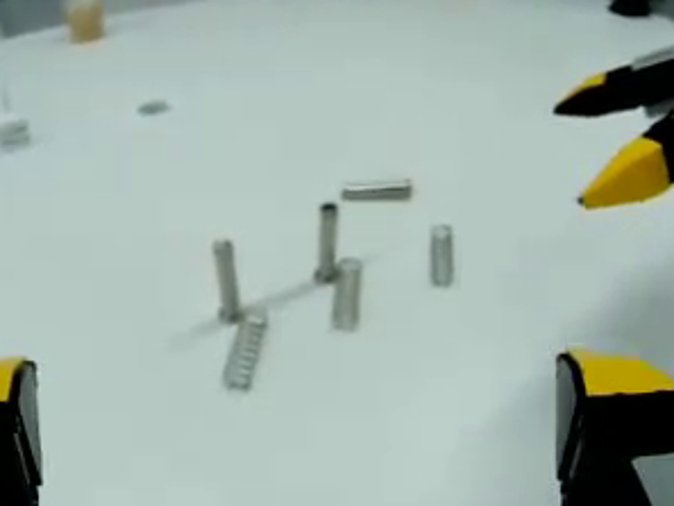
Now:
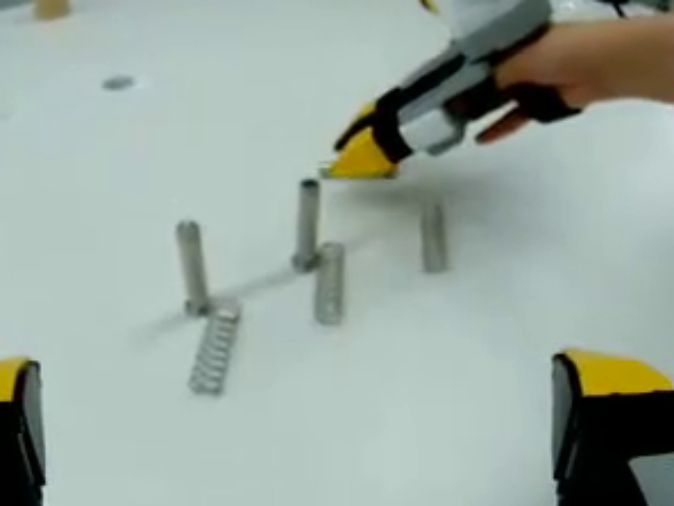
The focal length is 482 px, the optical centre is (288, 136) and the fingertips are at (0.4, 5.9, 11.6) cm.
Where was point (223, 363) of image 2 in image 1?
[251, 365]
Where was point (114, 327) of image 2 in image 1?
[153, 334]
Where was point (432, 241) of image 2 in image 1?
[440, 257]
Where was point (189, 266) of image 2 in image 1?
[223, 279]
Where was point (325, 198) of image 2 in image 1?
[343, 219]
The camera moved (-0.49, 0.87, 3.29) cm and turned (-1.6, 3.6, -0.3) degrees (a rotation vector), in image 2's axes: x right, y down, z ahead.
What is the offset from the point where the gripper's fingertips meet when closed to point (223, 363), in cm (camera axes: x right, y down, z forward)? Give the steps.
In image 1: (251, 365)
Lens distortion: noticeable, but triangulation still works here
Corrected for the turn = (251, 365) rotated by (1.6, -3.6, 0.3) degrees = (220, 350)
Shift in y = 350 - 363 = -13 px
Pixels from centre = 350 - 136 = 214 px
Depth = (focal length * move down - pixels from centre * move ahead) / shift = (482 * 0.87 - 214 * 3.29) / (-13) = (419.34 - 704.06) / (-13) = -284.72 / (-13) = 21.9 cm
Right of the camera ≈ -3.3 cm
Down from the camera ≈ 11.3 cm
Offset = (right, down, depth) - fingertips = (-3.3, 11.3, 21.9) - (0.4, 5.9, 11.6) = (-3.7, 5.4, 10.3) cm
If I closed now, would that point be between the fingertips? no
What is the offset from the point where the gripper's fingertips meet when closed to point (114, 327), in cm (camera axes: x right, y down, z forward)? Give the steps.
In image 1: (153, 334)
Lens distortion: too large to triangulate
Depth ≈ 23.2 cm
Right of the camera ≈ -9.3 cm
Down from the camera ≈ 10.3 cm
Offset = (right, down, depth) - fingertips = (-9.3, 10.3, 23.2) - (0.4, 5.9, 11.6) = (-9.7, 4.4, 11.6) cm
If I closed now, would that point be between the fingertips? no
